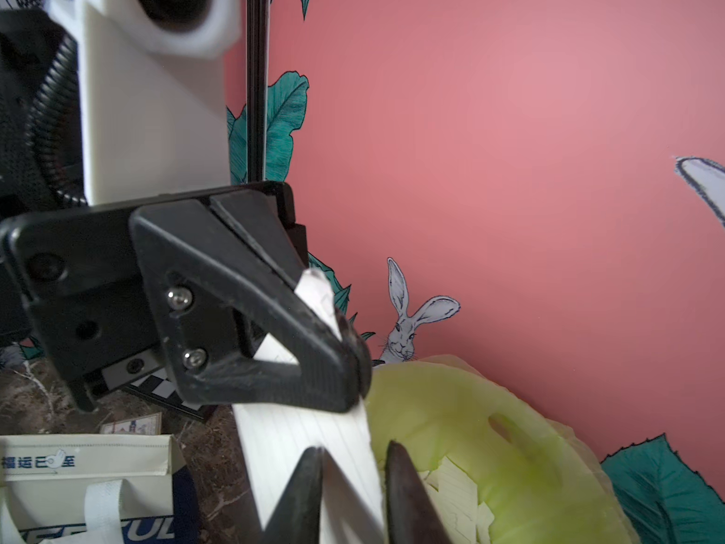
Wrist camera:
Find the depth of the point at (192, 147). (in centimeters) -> ~11.8 centimeters
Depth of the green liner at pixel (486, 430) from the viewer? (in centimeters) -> ~38.0 centimeters
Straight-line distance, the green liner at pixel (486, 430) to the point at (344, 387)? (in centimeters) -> ~37.7 centimeters
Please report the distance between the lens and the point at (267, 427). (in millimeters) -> ~109 millimeters
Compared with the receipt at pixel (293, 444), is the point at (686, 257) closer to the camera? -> no
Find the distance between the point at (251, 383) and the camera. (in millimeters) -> ~92 millimeters
